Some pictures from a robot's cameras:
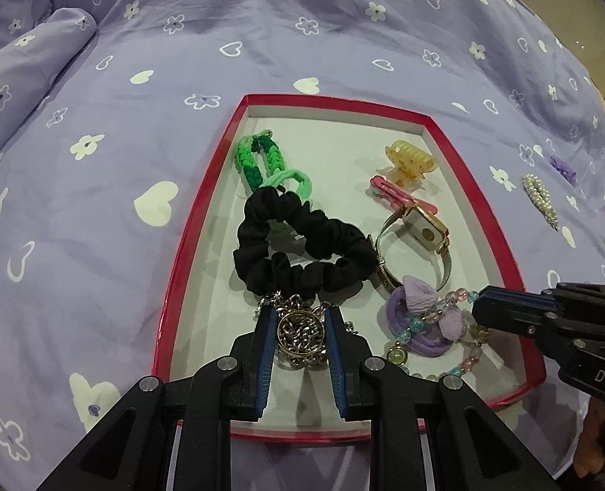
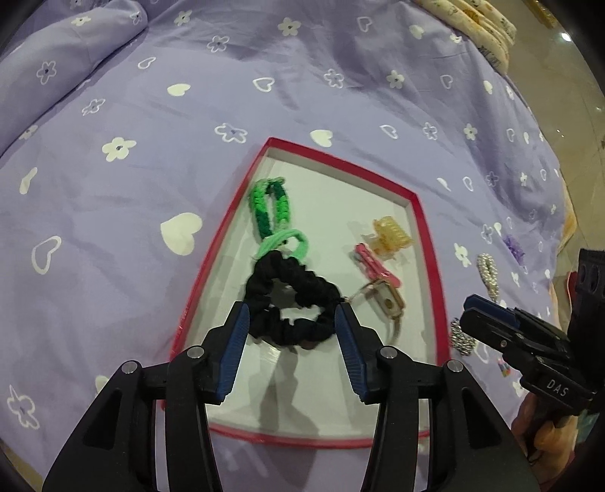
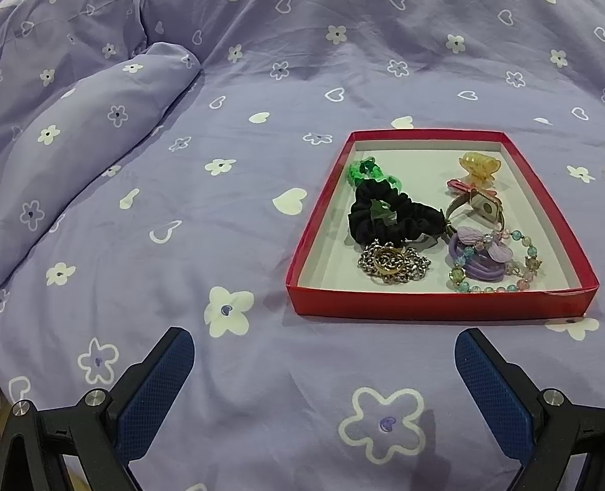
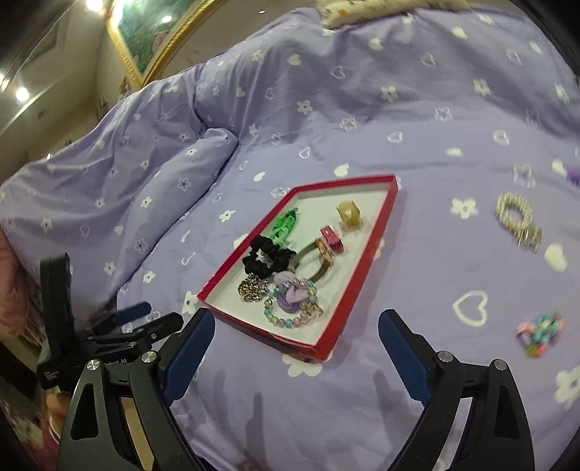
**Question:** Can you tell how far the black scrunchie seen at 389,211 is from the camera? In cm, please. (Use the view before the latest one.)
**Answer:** 25.7 cm

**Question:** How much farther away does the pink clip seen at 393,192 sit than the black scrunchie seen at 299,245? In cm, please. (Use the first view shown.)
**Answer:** 2.7 cm

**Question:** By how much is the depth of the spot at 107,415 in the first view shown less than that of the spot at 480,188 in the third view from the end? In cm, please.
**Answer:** 38.1 cm

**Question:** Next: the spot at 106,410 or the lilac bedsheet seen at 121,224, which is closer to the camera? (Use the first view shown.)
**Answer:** the spot at 106,410

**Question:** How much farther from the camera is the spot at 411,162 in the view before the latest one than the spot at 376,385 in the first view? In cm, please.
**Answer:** 29.2 cm

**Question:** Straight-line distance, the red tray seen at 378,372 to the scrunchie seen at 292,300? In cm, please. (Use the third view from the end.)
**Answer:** 11.4 cm

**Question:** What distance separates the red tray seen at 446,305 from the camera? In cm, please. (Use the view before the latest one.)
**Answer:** 16.8 cm

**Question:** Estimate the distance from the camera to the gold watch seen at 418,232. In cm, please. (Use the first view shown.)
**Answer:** 17.2 cm

